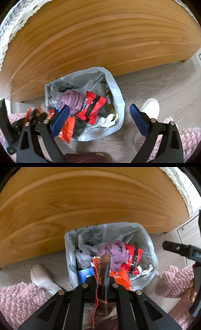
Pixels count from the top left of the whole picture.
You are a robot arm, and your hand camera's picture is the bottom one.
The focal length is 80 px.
Prompt: camera to the blue carton seen at (84, 274) distance pls
In centimetres, please.
Response: The depth is 19.9cm.

Prompt: How far away from the viewer does the red packet seen at (133, 259) sit? In centimetres, please.
Response: Somewhere near 20.5cm.

Prompt: How much farther away does the bin seen at (70, 247) sit than the orange wrapper seen at (99, 294)? In centimetres, please.
Response: Looks like 10.8cm.

Prompt: Relative to the camera, is the crumpled purple cloth seen at (113, 251) nearer than the point at (110, 197)? (Y/N)
Response: N

Prompt: The point at (128, 258) and the point at (69, 212): which of them is farther from the lens?
Response: the point at (128, 258)

Prompt: What's the range from the camera to the point at (155, 206)? In centimetres, please.
Response: Around 14.6cm.

